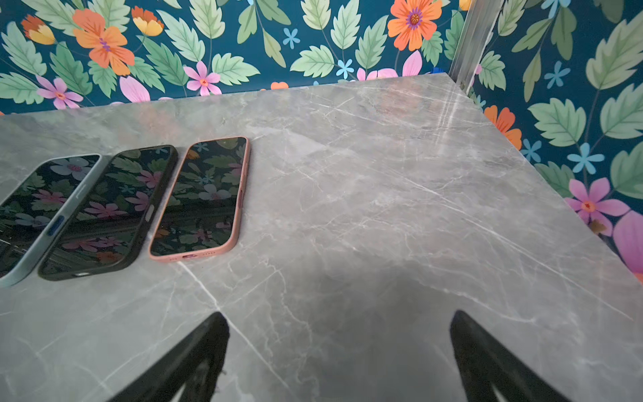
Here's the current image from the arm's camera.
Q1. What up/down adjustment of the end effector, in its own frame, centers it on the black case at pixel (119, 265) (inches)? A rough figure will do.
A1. Go 2 inches down.

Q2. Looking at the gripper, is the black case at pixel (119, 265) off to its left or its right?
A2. Left!

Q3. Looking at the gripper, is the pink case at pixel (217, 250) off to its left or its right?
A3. Left!

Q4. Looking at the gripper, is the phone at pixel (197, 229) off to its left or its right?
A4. Left!

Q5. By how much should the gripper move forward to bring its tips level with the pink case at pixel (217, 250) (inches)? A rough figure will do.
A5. 4 inches more.

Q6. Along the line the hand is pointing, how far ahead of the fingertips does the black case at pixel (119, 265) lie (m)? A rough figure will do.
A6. Roughly 0.08 metres.

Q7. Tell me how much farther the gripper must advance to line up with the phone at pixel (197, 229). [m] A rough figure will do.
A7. 0.11 metres along the approach axis.

